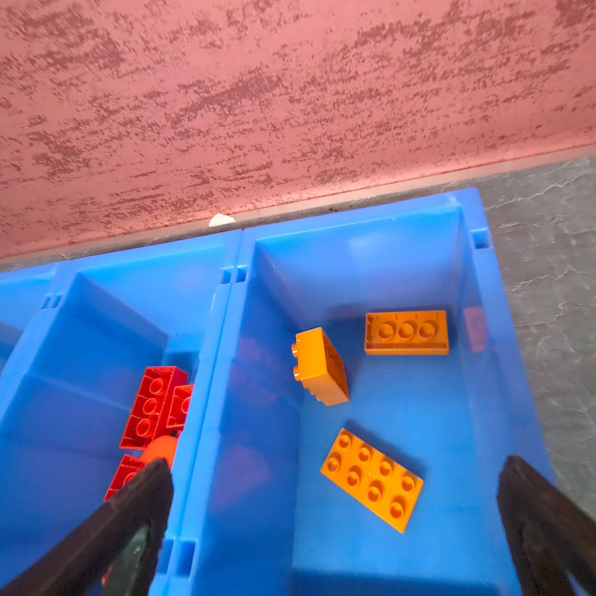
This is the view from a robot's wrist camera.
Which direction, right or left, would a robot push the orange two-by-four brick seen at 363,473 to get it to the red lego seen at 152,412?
Left.

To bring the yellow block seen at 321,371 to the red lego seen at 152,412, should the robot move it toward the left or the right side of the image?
Left.

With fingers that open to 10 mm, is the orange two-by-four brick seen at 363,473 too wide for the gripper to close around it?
Yes.

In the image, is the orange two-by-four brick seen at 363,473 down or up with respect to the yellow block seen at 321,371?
Down.

